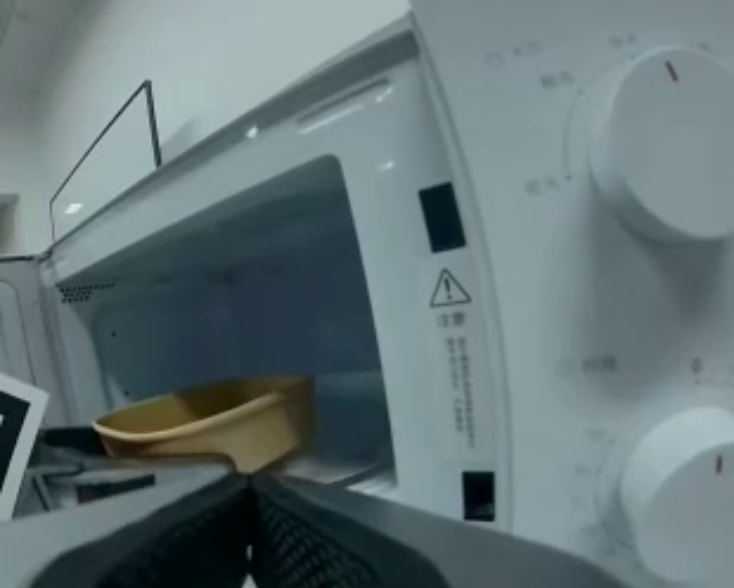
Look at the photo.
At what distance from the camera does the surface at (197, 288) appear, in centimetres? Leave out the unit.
41.7
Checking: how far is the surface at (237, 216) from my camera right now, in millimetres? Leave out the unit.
181
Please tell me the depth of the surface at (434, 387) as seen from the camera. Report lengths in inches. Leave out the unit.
5.4
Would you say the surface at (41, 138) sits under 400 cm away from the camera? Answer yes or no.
yes
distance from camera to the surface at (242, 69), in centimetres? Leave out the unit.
95.1
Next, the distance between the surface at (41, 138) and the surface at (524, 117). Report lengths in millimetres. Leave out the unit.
3222
